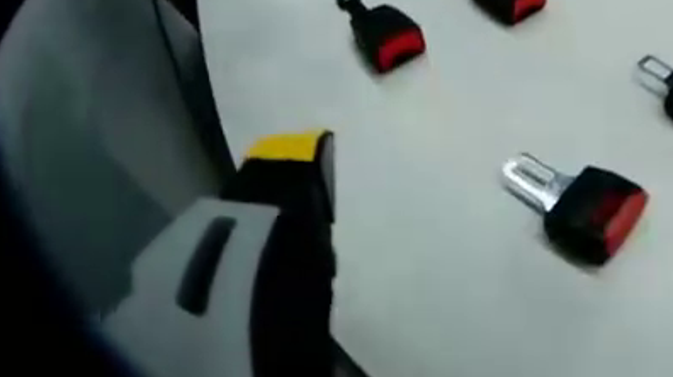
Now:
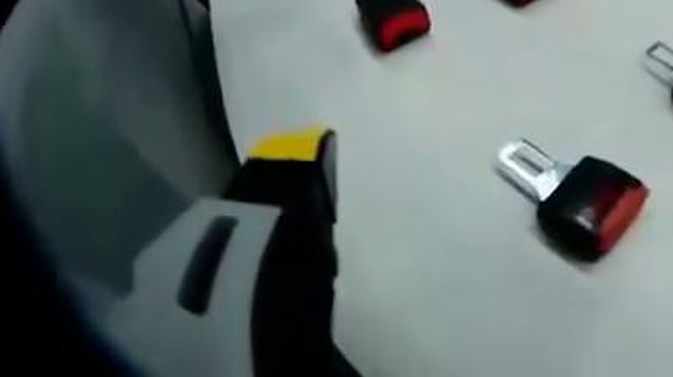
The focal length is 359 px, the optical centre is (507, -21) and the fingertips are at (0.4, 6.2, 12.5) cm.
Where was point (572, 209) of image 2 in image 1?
[578, 217]
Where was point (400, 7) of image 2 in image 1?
[395, 28]
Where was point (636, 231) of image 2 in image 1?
[638, 237]
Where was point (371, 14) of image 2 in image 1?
[366, 35]
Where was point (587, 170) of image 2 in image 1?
[589, 180]
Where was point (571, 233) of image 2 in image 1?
[577, 239]
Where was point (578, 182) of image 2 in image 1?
[581, 191]
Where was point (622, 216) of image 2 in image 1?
[625, 222]
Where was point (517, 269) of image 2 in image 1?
[522, 275]
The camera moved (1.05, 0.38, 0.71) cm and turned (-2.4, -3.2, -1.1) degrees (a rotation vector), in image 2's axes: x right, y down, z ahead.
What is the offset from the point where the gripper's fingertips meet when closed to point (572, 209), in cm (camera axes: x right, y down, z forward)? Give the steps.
Same point in image 1: (578, 217)
Lens distortion: large, but it mostly cancels out here
With the camera's turn undone = (578, 217) rotated by (2.4, 3.2, 1.1) degrees = (593, 200)
Parallax in x = 593 - 572 = 21 px
Pixels from centre = 593 - 507 = 86 px
Depth = (focal length * move right - pixels from centre * move ahead) / parallax = (359 * 1.05 - 86 * 0.71) / 21 = (376.95 - 61.06) / 21 = 315.89 / 21 = 15.0 cm
Right of the camera ≈ 3.3 cm
Down from the camera ≈ 11.4 cm
From the fingertips = (right, down, depth) - fingertips = (3.3, 11.4, 15.0) - (0.4, 6.2, 12.5) = (2.9, 5.2, 2.5) cm
If I closed now, would that point be between the fingertips? no
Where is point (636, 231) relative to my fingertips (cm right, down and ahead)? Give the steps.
Same point in image 1: (638, 237)
Lens distortion: too large to triangulate
Estimated depth ≈ 15.8 cm
Right of the camera ≈ 7.4 cm
Down from the camera ≈ 14.4 cm
From the fingertips = (right, down, depth) - fingertips = (7.4, 14.4, 15.8) - (0.4, 6.2, 12.5) = (7.0, 8.2, 3.3) cm
If I closed now, would that point be between the fingertips? no
